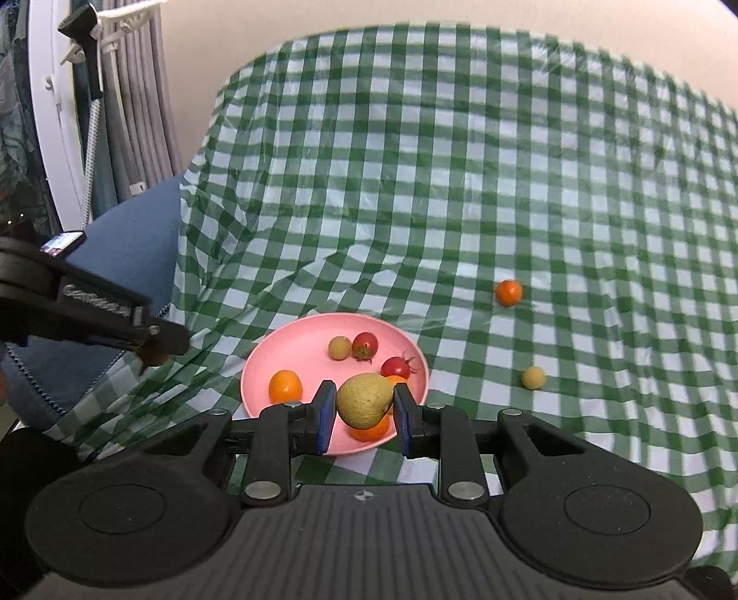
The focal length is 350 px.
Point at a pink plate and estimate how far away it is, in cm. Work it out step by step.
Position in the image: (298, 346)
Edges: (243, 369), (422, 355)
Size in pixels = sqrt((422 - 243)^2 + (369 - 355)^2) = 180 px
Real size: about 19.7 cm
Distance from the camera = focal length * real size / size in pixels = 350 * 19.7 / 180 = 38.3 cm
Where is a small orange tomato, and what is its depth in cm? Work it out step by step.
Position in the image: (285, 386)
Edges: (268, 388), (301, 383)
Size in pixels = sqrt((301 - 268)^2 + (388 - 383)^2) = 33 px
Real size: about 3.4 cm
Distance from the camera = focal length * real size / size in pixels = 350 * 3.4 / 33 = 36.1 cm
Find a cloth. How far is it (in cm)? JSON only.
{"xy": [388, 173], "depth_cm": 58.6}
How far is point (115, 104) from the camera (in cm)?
55.5
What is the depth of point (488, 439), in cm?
8.8
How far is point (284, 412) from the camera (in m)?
0.092
